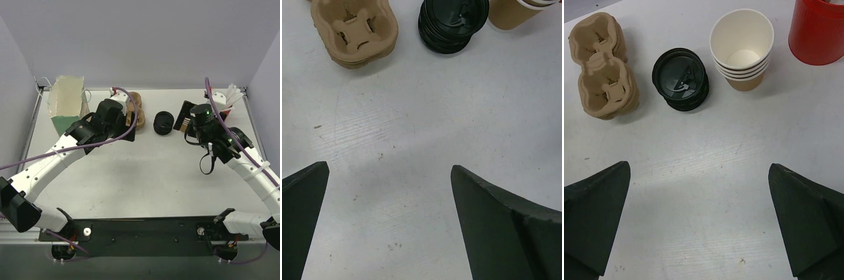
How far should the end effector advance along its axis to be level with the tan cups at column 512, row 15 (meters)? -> 0.301 metres
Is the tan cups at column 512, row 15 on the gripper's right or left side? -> Right
